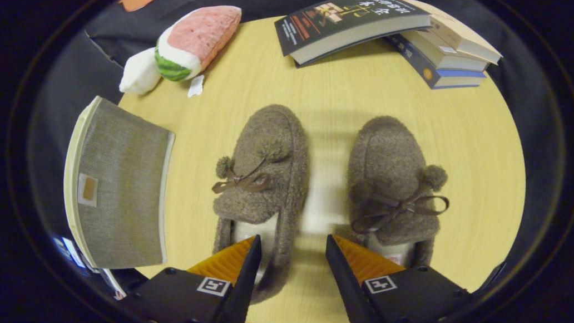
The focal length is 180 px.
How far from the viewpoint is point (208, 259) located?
95 mm

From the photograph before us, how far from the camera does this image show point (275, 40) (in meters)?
0.31

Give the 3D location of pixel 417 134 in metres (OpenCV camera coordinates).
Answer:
(0.174, -0.042, 0.191)

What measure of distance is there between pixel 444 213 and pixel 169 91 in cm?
57.8

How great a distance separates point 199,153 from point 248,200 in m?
0.16

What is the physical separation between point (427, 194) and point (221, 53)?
47.8 cm

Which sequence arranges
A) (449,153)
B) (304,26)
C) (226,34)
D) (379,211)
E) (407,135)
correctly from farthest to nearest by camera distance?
1. (226,34)
2. (304,26)
3. (449,153)
4. (407,135)
5. (379,211)

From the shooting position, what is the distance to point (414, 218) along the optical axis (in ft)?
0.33

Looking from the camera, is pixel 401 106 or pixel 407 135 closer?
pixel 407 135

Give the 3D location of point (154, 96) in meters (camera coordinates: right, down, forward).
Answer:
(-0.350, -0.192, 0.339)

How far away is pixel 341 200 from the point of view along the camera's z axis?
7.40 inches

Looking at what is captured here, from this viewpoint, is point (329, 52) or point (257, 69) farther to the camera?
point (257, 69)

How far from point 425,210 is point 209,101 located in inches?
13.49

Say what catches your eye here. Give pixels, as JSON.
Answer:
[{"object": "square black-and-white marker", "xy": [213, 285]}, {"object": "top book", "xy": [351, 18]}]

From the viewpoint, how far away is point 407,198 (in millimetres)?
109

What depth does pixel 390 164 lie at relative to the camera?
0.426 ft

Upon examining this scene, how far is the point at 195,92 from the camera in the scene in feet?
0.97

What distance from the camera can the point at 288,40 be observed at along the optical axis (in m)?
0.23
